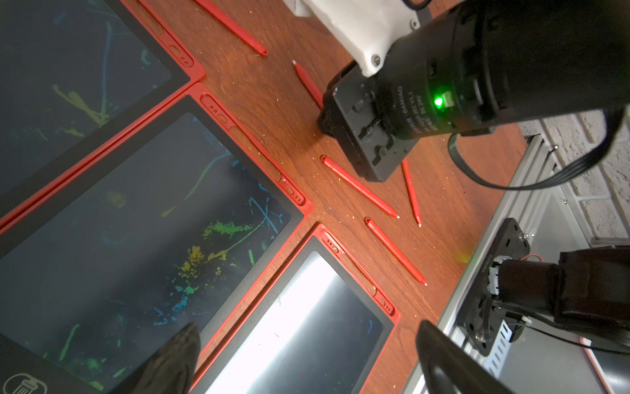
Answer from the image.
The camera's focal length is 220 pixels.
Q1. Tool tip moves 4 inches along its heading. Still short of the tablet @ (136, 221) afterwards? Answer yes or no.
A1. no

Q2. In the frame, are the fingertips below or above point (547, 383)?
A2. above

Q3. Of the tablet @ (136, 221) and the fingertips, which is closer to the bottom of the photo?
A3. the fingertips

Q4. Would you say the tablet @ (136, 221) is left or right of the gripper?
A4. left

